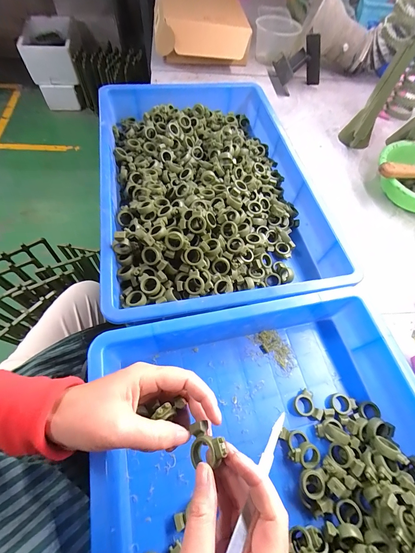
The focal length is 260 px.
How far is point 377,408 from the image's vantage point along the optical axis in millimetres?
352

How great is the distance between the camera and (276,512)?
177mm

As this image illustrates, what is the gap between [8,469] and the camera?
0.885ft

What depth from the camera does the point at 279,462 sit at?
324mm

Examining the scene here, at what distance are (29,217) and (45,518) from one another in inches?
64.71

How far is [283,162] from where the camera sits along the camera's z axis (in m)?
0.548

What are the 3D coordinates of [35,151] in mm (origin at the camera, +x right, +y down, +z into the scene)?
(-1092, -792, 1657)

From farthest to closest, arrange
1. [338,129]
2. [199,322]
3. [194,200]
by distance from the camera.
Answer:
[338,129] → [194,200] → [199,322]

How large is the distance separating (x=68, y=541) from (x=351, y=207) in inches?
26.34

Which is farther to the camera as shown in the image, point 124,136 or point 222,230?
point 124,136

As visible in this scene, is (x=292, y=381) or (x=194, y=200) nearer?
(x=292, y=381)

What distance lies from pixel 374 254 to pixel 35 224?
1.688 metres

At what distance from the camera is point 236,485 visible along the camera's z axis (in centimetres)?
21.1

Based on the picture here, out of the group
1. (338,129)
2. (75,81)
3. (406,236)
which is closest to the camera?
(406,236)

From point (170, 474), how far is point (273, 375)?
179 millimetres

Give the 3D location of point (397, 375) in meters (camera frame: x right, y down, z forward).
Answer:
(0.239, 0.125, 0.328)

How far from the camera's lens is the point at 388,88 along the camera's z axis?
0.504 meters

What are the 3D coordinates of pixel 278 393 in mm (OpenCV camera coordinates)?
(99, 162, 364)

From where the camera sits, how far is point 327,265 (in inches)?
17.49

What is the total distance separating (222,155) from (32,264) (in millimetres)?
799

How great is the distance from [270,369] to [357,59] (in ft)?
3.042

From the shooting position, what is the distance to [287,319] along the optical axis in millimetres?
388
